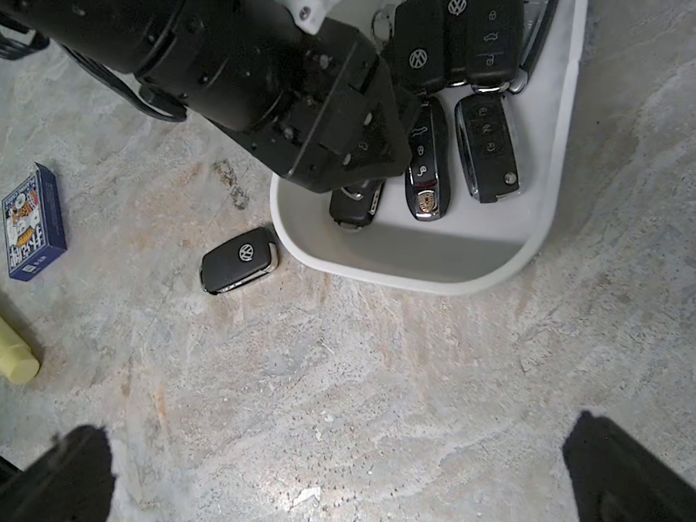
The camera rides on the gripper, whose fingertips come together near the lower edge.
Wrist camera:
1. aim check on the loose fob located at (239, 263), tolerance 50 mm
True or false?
false
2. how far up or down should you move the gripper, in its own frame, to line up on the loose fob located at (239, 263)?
down by 85 mm
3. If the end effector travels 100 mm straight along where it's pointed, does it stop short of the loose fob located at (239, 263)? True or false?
true
